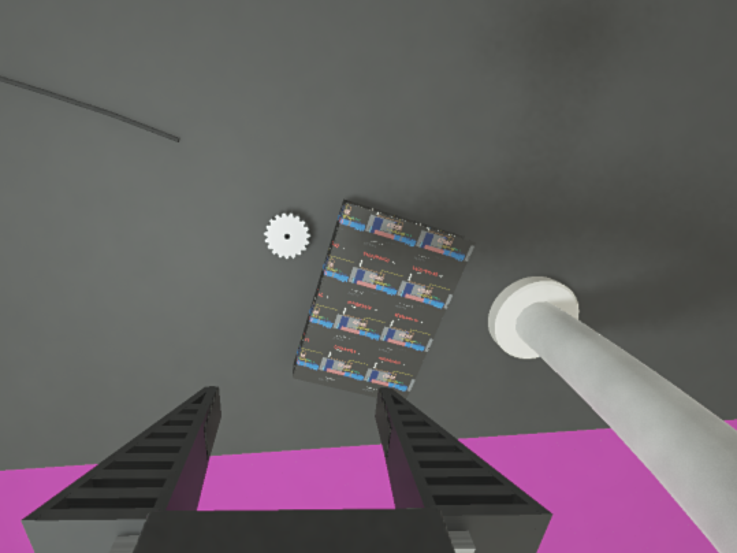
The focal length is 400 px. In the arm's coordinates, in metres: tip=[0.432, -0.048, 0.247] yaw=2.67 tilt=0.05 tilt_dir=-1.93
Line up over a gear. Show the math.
Gear: pixel (287, 241)
Going straight down, the gripper lands at: (303, 256)
Error right in the picture ≈ -0.015 m
Error up in the picture ≈ 0.019 m
Picture right, in the arm's axes = (cos(yaw), sin(yaw)) = (cos(2.67), sin(2.67)) = (-0.891, 0.454)
Picture up, in the arm's axes = (-sin(yaw), cos(yaw)) = (-0.454, -0.891)
Move = error right * picture right + error up * picture up = -0.015 * (-0.891, 0.454) + 0.019 * (-0.454, -0.891) = (0.005, -0.024) m
Goal = tip + move = (0.432, -0.048) + (0.005, -0.024) = (0.437, -0.072) m
Length of the move = sqrt(0.005^2 + (-0.024)^2) = 0.025 m
Already lined up (within 0.02 m)? 0.025 >= 0.02, so no
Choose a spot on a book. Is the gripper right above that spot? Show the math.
Book: pixel (378, 301)
Going straight down, the gripper lands at: (303, 256)
Error right in the picture ≈ 0.075 m
Error up in the picture ≈ -0.036 m
Picture right, in the arm's axes = (cos(yaw), sin(yaw)) = (cos(2.67), sin(2.67)) = (-0.891, 0.454)
Picture up, in the arm's axes = (-sin(yaw), cos(yaw)) = (-0.454, -0.891)
Move = error right * picture right + error up * picture up = 0.075 * (-0.891, 0.454) + (-0.036) * (-0.454, -0.891) = (-0.050, 0.066) m
Goal = tip + move = (0.432, -0.048) + (-0.050, 0.066) = (0.382, 0.018) m
Length of the move = sqrt((-0.050)^2 + 0.066^2) = 0.083 m
Lined up (within 0.02 m)? 0.083 >= 0.02, so no
